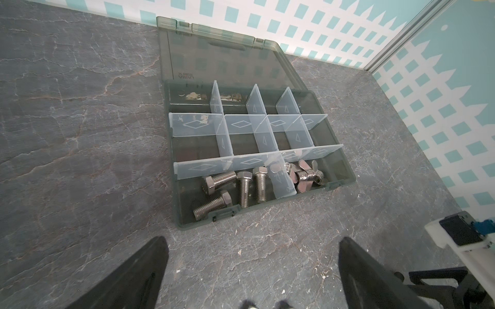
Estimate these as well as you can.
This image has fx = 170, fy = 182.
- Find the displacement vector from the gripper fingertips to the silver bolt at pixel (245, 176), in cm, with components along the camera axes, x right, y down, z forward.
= (-0.8, -1.4, 16.1)
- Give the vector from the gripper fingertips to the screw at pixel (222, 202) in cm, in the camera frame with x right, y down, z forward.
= (-3.7, 1.6, 13.8)
